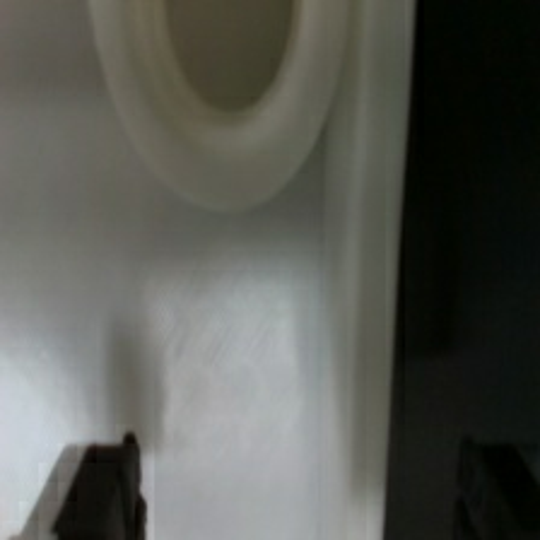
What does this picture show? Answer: It is a blurry close-up of a white rounded loop and a pale upright strip against a light grey surface, with a dark area on the right and dark gripper tips at the bottom.
How far from the camera would you say the surface at [505, 396] is? Report lengths in meters. Just the number. Answer: 0.102
Compute the norm of the vector from the surface at [3, 355] to the point at [213, 97]. Report lengths in meters. Just the number. Answer: 0.059
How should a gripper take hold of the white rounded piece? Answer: Gently, by its rim
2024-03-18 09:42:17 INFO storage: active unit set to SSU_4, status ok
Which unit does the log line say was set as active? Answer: SSU_4
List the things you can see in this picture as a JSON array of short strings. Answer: ["white rounded ring or loop", "pale upright strip", "light grey surface", "dark area", "dark gripper fingertips"]
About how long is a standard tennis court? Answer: A standard tennis court is about 23.8 metres long.
does the point at [213, 97] sit further than 0.039 m away from the lens Answer: Yes
Estimate depth: the surface at [3, 355]. Report lengths in meters. Just the number. Answer: 0.088
